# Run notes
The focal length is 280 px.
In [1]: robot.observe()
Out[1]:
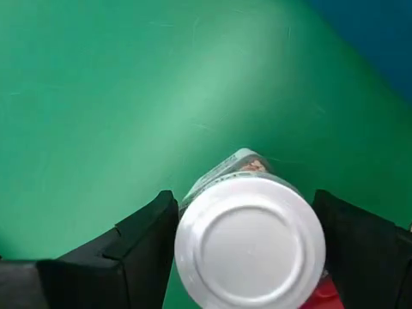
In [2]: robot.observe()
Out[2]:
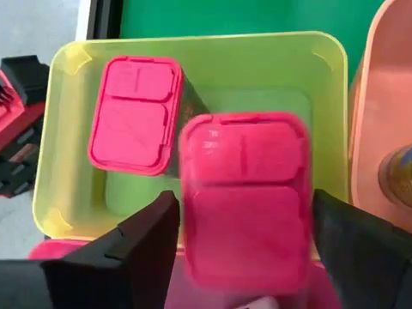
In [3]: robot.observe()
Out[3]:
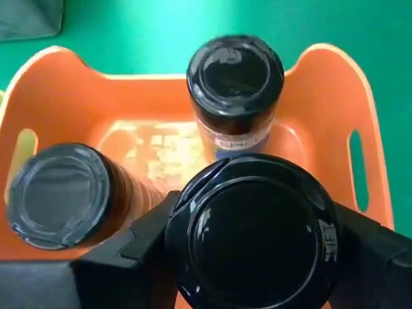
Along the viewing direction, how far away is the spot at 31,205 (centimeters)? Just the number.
11.2
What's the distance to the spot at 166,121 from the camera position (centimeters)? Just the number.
23.2
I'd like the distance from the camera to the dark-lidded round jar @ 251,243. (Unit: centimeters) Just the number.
6.7
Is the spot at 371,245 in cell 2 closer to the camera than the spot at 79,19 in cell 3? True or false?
True
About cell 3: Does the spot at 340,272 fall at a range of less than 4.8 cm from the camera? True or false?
False
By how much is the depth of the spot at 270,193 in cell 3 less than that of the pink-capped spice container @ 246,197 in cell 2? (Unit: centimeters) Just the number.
2.6
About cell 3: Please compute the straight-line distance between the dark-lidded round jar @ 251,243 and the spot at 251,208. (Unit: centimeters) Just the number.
0.9
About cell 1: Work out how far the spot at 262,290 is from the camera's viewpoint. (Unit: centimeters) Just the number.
8.3
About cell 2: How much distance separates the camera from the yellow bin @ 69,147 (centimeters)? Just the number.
19.8
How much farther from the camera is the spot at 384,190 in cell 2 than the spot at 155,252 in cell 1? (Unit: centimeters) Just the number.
11.2
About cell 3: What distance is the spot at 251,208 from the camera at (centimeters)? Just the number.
6.9
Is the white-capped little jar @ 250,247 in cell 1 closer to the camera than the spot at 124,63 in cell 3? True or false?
True
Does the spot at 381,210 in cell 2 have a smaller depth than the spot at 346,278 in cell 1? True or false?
False
